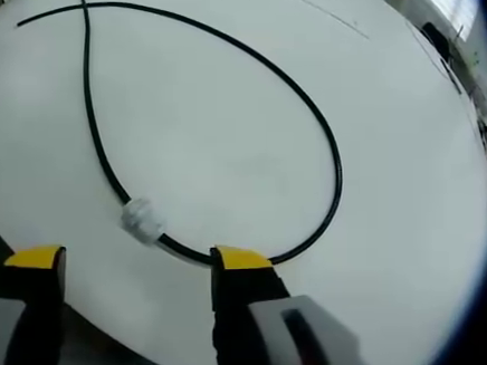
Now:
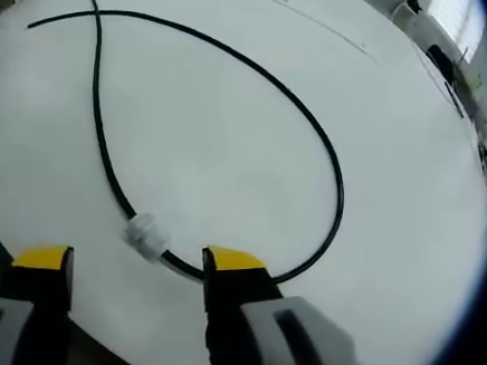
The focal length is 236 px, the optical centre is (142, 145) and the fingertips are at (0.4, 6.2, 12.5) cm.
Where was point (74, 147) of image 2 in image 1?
[67, 139]
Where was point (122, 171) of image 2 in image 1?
[115, 158]
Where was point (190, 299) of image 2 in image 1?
[189, 283]
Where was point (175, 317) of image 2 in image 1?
[175, 301]
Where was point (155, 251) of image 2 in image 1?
[151, 236]
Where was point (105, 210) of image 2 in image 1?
[99, 198]
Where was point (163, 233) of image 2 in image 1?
[159, 217]
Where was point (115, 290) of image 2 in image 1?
[113, 277]
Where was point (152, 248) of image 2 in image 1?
[148, 232]
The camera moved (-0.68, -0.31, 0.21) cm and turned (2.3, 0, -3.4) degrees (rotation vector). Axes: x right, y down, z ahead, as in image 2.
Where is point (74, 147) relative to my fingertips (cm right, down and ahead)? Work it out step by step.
Same point in image 1: (67, 139)
Lens distortion: small
Corrected for the turn = (67, 139) rotated by (-2.3, 0, 3.4) degrees = (67, 144)
Disparity in x = 67 - 74 = -7 px, too small to triangulate
Depth by eye ≈ 20.7 cm
Right of the camera ≈ -6.2 cm
Down from the camera ≈ 0.2 cm
From the fingertips = (right, down, depth) - fingertips = (-6.2, 0.2, 20.7) - (0.4, 6.2, 12.5) = (-6.6, -6.0, 8.2) cm
Would closing now pinch that exact spot? no
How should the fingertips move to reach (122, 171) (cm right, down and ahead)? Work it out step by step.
Same point in image 1: (115, 158)
Lens distortion: small
Corrected for the turn = (115, 158) rotated by (-2.3, 0, 3.4) degrees = (114, 166)
Disparity in x = 114 - 122 = -8 px, too small to triangulate
Depth by eye ≈ 19.2 cm
Right of the camera = (x - centre x) · depth / focal length = (122 - 142) · 19.2 / 236 = -1.6 cm
Down from the camera = (y - centre y) · depth / focal length = (171 - 145) · 19.2 / 236 = 2.1 cm
From the fingertips = (right, down, depth) - fingertips = (-1.6, 2.1, 19.2) - (0.4, 6.2, 12.5) = (-2.0, -4.1, 6.7) cm
Would closing now pinch that exact spot? no
